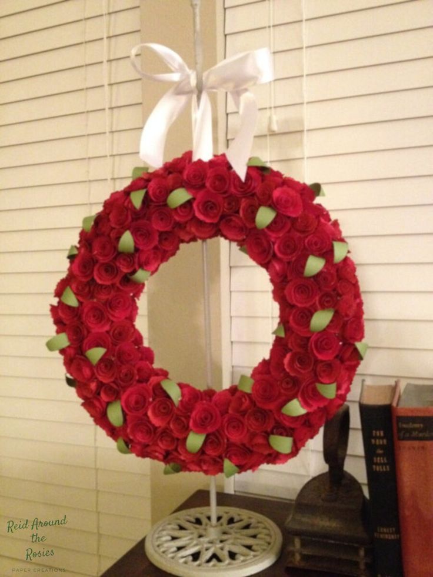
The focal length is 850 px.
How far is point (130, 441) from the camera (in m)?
0.956
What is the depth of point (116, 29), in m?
1.230
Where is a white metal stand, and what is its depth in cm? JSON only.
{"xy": [210, 523], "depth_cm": 101.4}
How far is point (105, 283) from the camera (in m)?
0.963
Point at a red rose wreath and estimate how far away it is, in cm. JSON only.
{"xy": [296, 291], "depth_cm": 91.1}
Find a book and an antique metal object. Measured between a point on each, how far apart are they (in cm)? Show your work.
Book: pixel (380, 474), depth ≈ 89.3 cm
Antique metal object: pixel (331, 514), depth ≈ 93.1 cm
Offset in the image plane ≈ 7.0 cm
Depth offset = 93.1 - 89.3 = 3.8 cm
Distance = √(offset in the image plane² + depth offset²) = √(7.0² + 3.8²) = 8.0 cm
